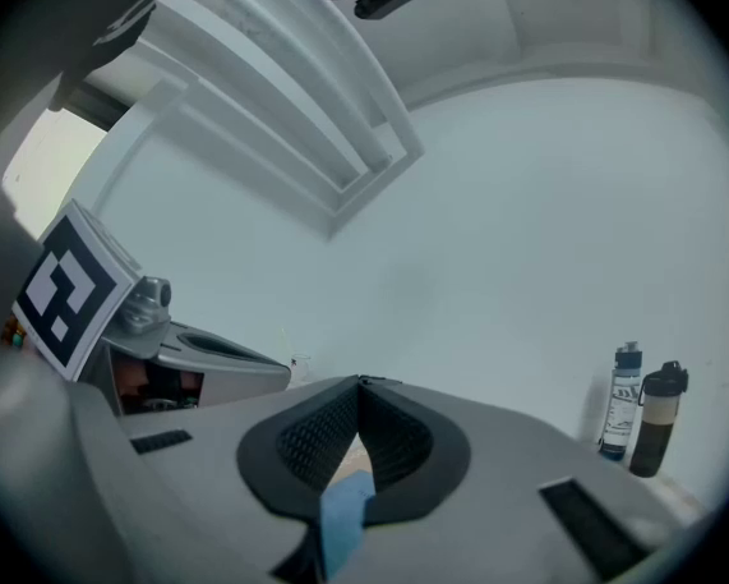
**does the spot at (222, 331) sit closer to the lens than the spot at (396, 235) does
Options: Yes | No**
Yes

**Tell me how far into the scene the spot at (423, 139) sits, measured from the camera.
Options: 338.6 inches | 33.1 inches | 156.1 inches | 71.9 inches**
33.1 inches

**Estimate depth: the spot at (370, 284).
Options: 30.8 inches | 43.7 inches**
30.8 inches

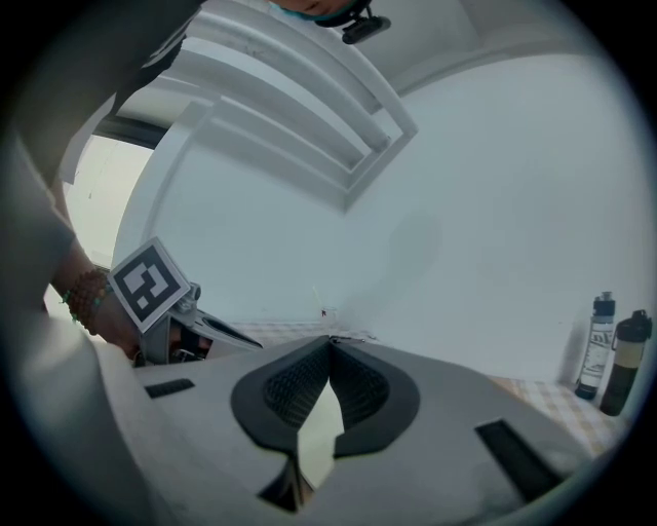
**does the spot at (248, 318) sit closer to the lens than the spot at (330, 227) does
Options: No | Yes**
Yes

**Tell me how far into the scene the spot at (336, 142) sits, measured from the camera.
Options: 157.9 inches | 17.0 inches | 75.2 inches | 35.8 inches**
35.8 inches

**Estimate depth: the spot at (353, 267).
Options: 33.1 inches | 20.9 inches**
33.1 inches

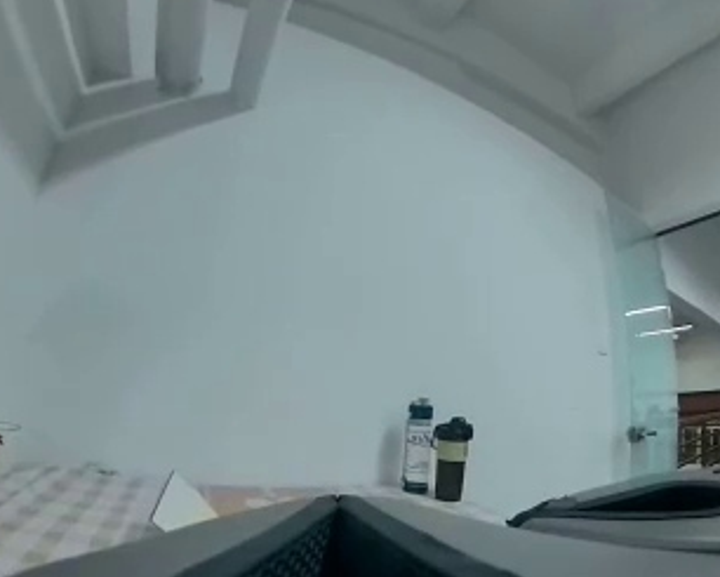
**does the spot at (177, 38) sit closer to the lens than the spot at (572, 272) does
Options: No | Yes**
Yes

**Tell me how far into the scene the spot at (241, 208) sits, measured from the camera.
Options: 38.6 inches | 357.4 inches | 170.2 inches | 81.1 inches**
38.6 inches

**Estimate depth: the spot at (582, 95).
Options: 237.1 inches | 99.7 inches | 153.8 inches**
99.7 inches

